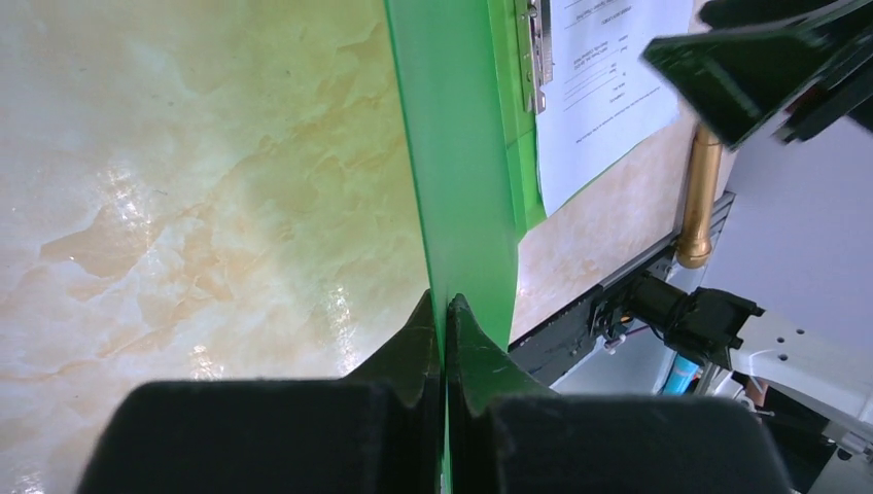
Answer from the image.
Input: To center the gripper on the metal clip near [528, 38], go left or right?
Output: Right
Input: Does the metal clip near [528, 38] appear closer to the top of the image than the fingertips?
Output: Yes
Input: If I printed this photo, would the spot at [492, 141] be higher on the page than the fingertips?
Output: Yes
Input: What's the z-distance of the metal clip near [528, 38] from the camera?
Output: ~11.5 inches
